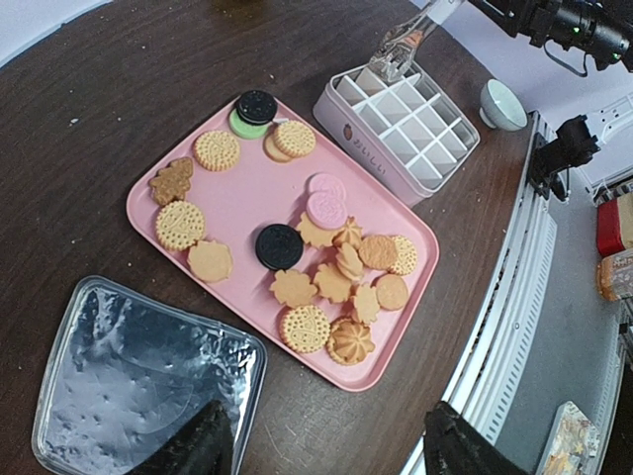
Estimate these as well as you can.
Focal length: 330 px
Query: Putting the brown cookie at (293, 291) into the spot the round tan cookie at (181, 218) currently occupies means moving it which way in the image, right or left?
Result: left
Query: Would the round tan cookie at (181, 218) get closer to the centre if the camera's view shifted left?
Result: yes
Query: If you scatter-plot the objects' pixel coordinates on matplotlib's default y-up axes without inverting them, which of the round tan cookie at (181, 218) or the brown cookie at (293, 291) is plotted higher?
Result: the brown cookie
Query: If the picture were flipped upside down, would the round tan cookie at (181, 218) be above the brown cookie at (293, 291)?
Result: no
